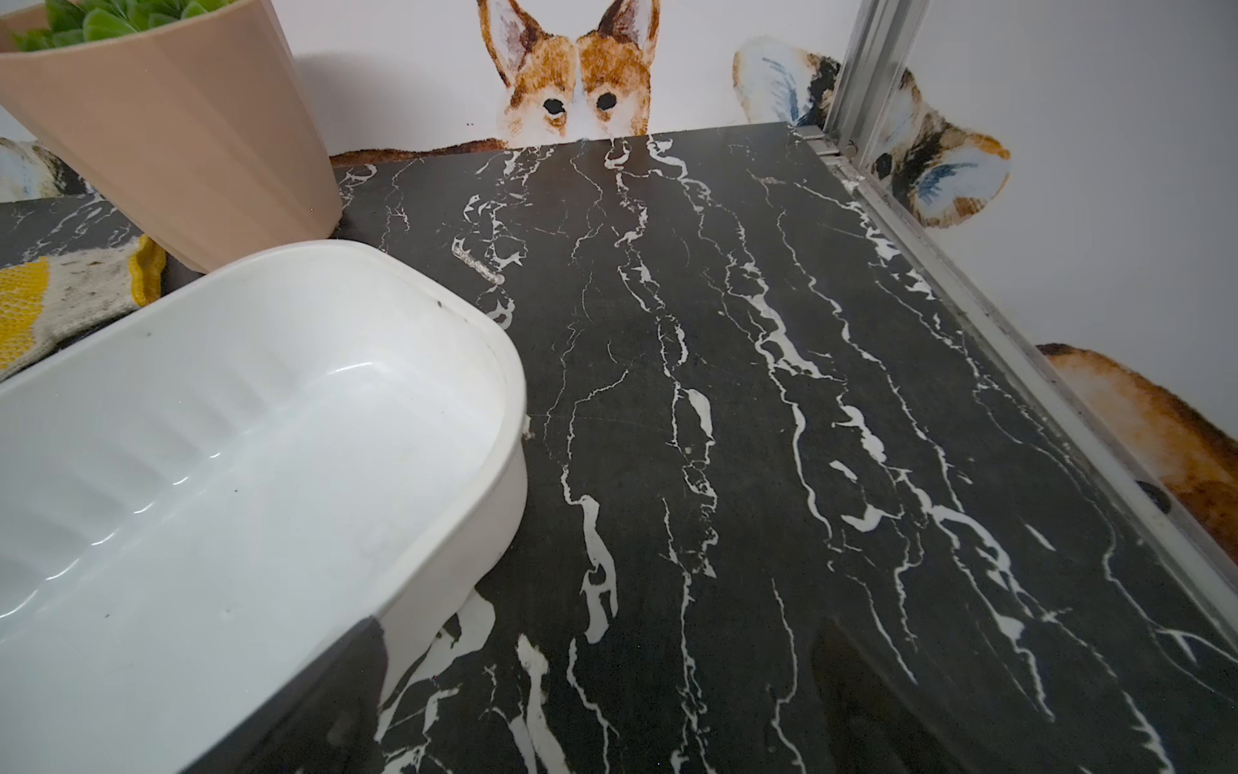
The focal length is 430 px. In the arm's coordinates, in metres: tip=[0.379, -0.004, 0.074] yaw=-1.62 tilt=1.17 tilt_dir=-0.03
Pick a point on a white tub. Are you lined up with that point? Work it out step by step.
White tub: pixel (264, 460)
Going straight down, the gripper lands at: (613, 688)
Gap right in the image ≈ -0.161 m
Gap up in the image ≈ 0.084 m
Image right, in the arm's axes = (cos(yaw), sin(yaw)) = (cos(-1.62), sin(-1.62)) = (-0.049, -0.999)
Image up, in the arm's axes = (-sin(yaw), cos(yaw)) = (0.999, -0.049)
Move = gap right × image right + gap up × image up = -0.161 × (-0.049, -0.999) + 0.084 × (0.999, -0.049) = (0.092, 0.157) m
Target = tip + move = (0.379, -0.004) + (0.092, 0.157) = (0.471, 0.153) m
Length of the move = √(0.092² + 0.157²) = 0.182 m
Lined up (within 0.02 m)? 0.182 ≥ 0.02, so no
